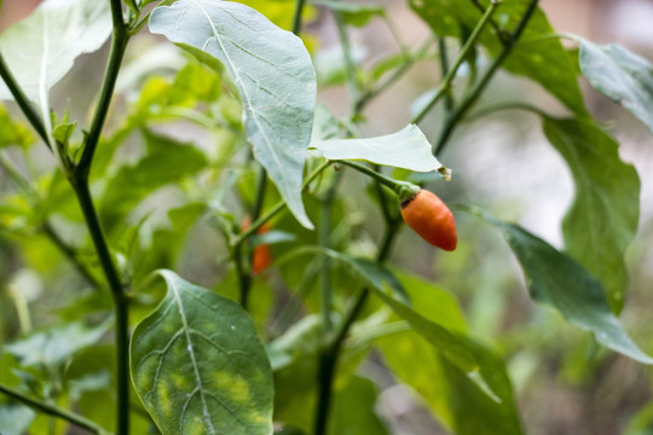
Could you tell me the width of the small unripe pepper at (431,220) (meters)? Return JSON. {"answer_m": 0.012}
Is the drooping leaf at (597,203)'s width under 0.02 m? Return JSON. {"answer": false}
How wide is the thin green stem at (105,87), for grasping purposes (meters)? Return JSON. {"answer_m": 0.004}
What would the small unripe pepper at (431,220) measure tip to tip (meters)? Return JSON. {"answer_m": 0.020}
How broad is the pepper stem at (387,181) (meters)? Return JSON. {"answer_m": 0.003}
